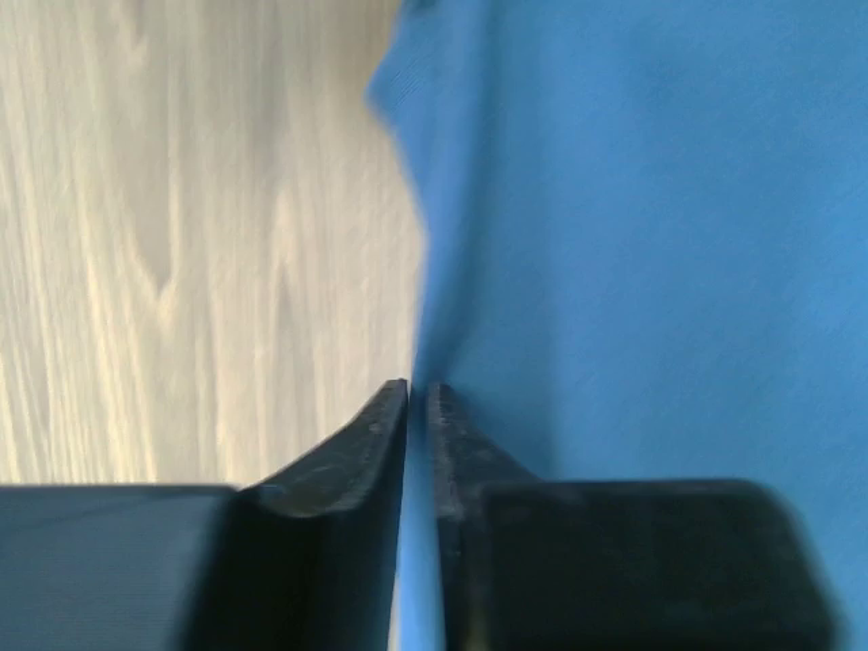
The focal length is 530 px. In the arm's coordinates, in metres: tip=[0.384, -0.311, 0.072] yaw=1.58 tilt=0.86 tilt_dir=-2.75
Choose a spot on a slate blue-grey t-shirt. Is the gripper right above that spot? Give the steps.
Slate blue-grey t-shirt: pixel (638, 175)
Where the gripper would land: (448, 375)
Error right in the image ≈ 0.056 m
Error up in the image ≈ 0.060 m
Image right, in the arm's axes = (cos(yaw), sin(yaw)) = (cos(1.58), sin(1.58)) = (-0.009, 1.000)
Image up, in the arm's axes = (-sin(yaw), cos(yaw)) = (-1.000, -0.009)
Move = error right * image right + error up * image up = 0.056 * (-0.009, 1.000) + 0.060 * (-1.000, -0.009) = (-0.061, 0.055) m
Goal = tip + move = (0.384, -0.311) + (-0.061, 0.055) = (0.323, -0.256) m
Distance to move = sqrt((-0.061)^2 + 0.055^2) = 0.082 m
Lined up (within 0.02 m)? 0.082 >= 0.02, so no
